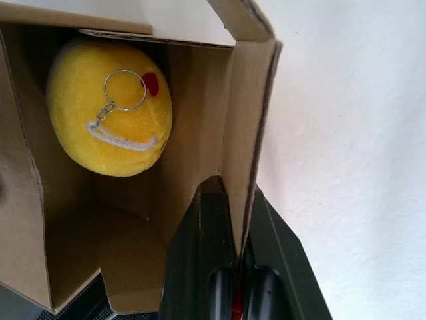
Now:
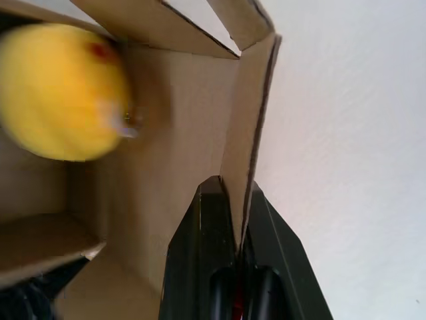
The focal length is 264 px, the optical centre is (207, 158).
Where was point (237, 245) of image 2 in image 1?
on the gripper
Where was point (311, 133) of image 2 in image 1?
[415, 174]
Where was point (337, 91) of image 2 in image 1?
out of view
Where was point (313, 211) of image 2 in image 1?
[389, 250]
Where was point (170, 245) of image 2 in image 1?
on the gripper
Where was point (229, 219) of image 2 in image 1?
on the gripper
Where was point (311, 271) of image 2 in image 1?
on the gripper
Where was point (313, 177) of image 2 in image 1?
[401, 218]
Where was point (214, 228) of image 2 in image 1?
on the gripper
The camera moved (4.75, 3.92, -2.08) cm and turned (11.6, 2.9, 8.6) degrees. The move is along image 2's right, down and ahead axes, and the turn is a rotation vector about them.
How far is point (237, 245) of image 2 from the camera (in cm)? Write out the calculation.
In image 1: it moves with the camera, so can't triangulate
Depth ≈ 6.4 cm
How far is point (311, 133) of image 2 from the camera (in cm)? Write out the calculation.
In image 1: (415, 174)
Lens distortion: too large to triangulate
Depth ≈ 17.4 cm
